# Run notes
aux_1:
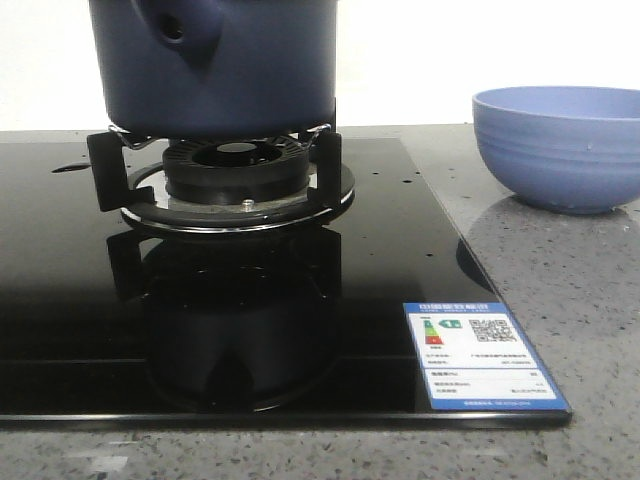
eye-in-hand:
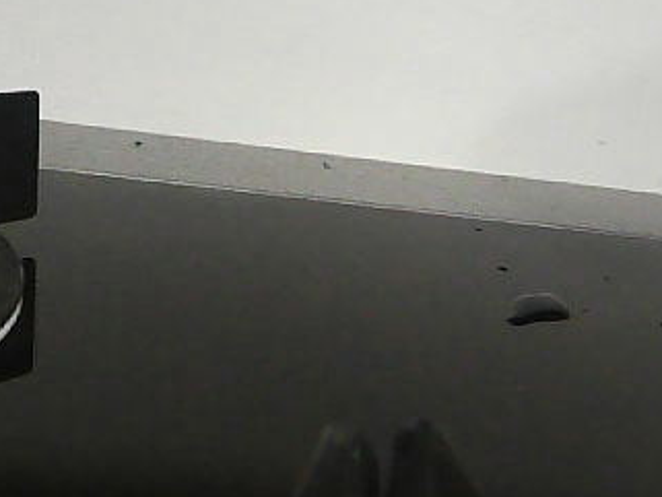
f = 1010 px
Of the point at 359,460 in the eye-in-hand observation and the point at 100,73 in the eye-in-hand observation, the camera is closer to the point at 359,460 in the eye-in-hand observation.
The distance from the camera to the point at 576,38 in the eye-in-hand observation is 54.7 centimeters.
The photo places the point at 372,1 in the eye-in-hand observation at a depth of 54.4 centimeters.
